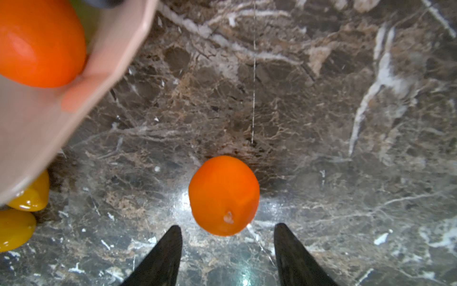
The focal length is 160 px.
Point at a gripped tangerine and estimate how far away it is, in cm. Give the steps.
Location: (224, 190)
Edges: (197, 222), (250, 169)
Apparent size = √((250 − 197)² + (222 − 169)²) = 75 px
Physical size ≈ 4.2 cm
Depth = focal length × physical size ÷ apparent size = 160 × 4.2 ÷ 75 = 9.0 cm
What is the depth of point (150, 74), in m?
0.102
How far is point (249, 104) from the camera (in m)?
0.103
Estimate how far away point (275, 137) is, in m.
0.106
